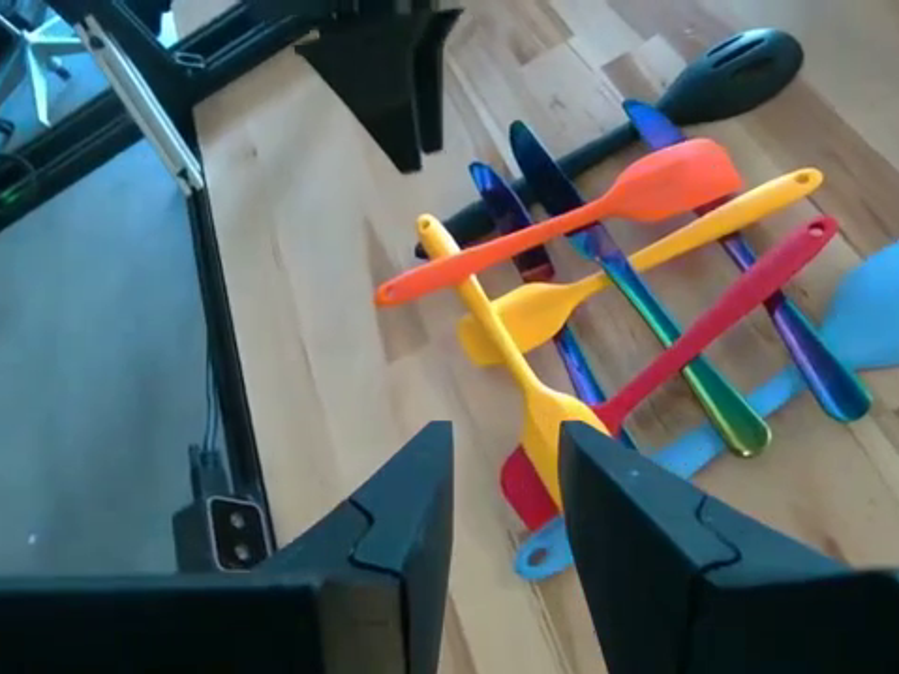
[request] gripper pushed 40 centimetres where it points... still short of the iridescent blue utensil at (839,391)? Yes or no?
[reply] No.
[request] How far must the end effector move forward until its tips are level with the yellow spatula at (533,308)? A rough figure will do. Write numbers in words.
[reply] Twenty-two centimetres.
